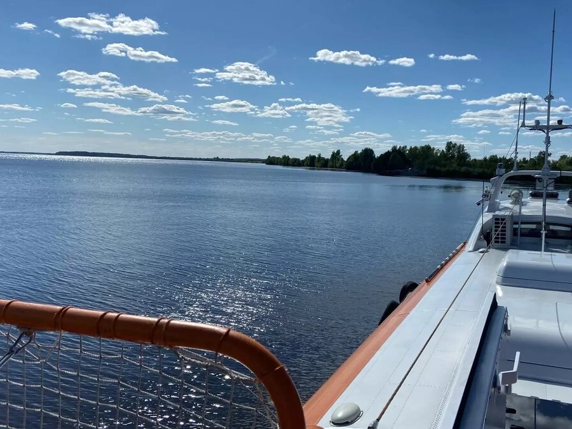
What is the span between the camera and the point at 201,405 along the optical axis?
10180 millimetres

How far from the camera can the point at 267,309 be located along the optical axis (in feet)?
51.5

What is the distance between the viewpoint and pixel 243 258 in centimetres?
2237

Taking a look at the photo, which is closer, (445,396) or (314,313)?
(445,396)

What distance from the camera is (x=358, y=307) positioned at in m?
16.2

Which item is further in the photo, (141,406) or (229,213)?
(229,213)

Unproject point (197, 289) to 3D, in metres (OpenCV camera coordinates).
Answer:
(-3.00, 2.56, 17.57)

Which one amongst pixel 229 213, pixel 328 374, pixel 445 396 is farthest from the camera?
pixel 229 213

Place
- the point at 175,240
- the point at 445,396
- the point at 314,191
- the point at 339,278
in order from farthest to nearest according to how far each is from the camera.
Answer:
the point at 314,191, the point at 175,240, the point at 339,278, the point at 445,396

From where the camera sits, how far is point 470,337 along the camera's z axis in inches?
142

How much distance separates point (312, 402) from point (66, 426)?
628 cm

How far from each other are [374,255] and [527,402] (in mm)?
18966

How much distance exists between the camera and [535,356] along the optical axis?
18.6 ft

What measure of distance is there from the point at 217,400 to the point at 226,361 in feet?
5.04

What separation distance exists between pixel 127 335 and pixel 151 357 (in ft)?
33.1

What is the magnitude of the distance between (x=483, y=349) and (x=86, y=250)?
22.6 meters

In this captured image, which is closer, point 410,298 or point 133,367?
point 410,298

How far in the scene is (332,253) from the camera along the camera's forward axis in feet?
78.4

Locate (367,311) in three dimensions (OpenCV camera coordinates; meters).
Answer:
(2.57, 3.06, 15.83)

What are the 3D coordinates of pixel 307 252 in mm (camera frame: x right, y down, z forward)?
(1048, 1808, 24032)

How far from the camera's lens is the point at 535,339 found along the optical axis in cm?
574

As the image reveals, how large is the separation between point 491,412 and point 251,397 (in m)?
7.31

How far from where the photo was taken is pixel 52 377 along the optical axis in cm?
1124
